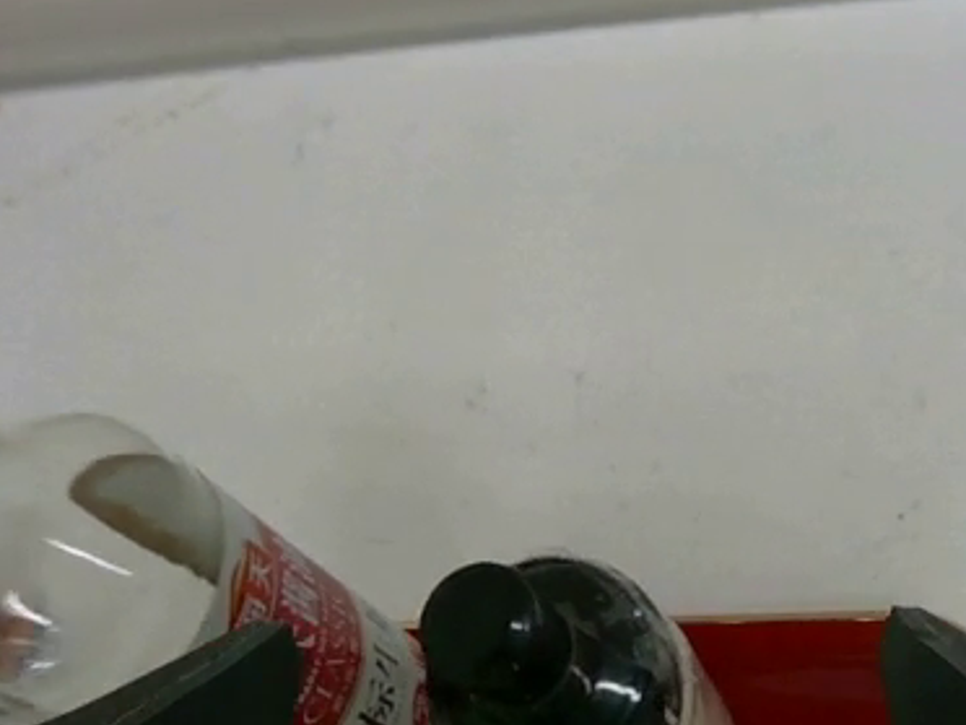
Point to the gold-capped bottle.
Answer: Not in this picture.
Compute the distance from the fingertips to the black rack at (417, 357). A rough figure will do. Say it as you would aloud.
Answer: Black rack not visible.
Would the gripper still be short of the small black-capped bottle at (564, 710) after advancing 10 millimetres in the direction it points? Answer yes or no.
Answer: Yes.
